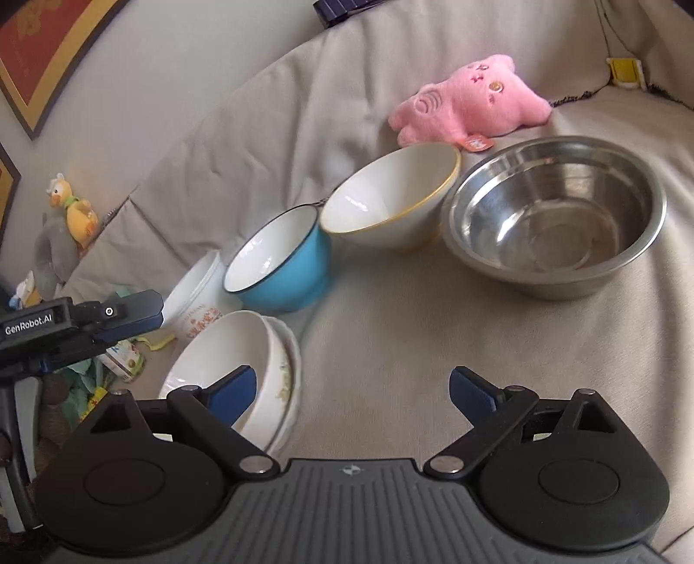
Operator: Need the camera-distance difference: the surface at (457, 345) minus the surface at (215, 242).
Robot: about -39.6cm
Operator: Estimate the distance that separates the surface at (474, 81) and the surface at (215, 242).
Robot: about 56.5cm
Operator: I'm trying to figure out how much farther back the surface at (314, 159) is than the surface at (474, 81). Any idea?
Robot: about 15.4cm
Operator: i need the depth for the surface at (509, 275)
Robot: about 18.3cm
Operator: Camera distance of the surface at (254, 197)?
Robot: about 57.0cm
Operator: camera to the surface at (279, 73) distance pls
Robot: about 44.1cm
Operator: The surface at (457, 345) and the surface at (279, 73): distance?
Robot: about 49.8cm
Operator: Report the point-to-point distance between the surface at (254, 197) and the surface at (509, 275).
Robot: about 50.6cm
